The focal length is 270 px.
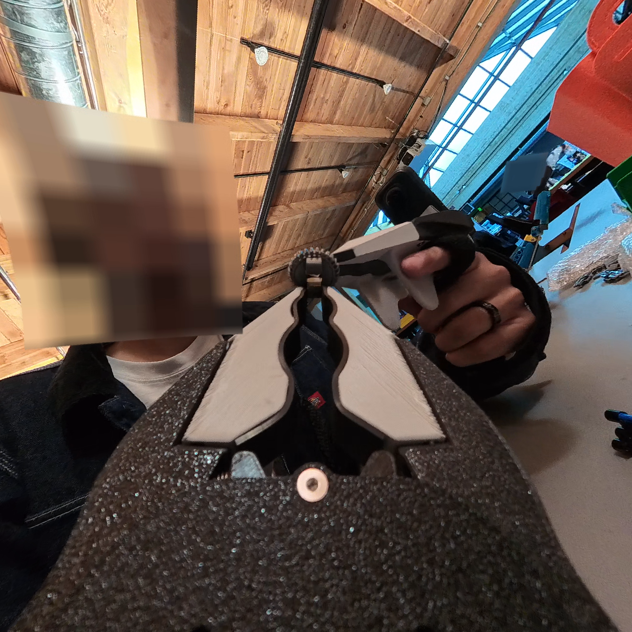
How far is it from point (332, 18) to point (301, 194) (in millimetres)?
2151

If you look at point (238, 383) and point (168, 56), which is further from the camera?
point (168, 56)

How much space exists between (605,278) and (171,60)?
90.29 inches

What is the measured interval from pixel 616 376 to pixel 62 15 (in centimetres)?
208.0

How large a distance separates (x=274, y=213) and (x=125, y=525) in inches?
177.73

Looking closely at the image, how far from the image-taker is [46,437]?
26.6 cm

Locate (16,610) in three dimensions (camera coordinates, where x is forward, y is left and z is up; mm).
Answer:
(199, 225, -222)

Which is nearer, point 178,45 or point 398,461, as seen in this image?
point 398,461

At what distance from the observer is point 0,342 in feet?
8.754

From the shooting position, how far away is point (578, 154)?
3127mm

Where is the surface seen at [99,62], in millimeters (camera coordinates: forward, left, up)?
(1426, 1163, 1366)

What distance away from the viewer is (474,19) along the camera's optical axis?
3.700 m

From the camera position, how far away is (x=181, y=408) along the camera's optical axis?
0.233 feet

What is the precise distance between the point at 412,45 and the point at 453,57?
0.904 meters

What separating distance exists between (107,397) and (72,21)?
205.0cm

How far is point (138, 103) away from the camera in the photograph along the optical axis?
1657 millimetres

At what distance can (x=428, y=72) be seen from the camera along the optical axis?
421.5 cm

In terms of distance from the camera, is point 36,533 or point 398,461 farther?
point 36,533

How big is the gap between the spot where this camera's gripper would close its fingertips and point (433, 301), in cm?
8.1

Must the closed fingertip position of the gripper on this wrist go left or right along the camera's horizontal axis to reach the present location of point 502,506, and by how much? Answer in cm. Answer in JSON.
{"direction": "right", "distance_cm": 3.7}

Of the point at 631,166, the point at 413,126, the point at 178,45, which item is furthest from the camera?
the point at 413,126

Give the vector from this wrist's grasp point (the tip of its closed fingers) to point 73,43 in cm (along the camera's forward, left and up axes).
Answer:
(105.3, 109.9, 122.4)

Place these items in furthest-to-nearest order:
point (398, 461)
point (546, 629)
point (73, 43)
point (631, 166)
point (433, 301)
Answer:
point (73, 43) → point (631, 166) → point (433, 301) → point (398, 461) → point (546, 629)

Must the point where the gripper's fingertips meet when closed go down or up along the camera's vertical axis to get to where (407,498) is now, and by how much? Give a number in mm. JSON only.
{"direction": "down", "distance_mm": 49}

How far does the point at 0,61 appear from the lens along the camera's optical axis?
1.502 m

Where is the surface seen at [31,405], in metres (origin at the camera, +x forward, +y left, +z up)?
(0.283, 0.303, -0.095)

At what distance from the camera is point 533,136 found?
15.243 ft
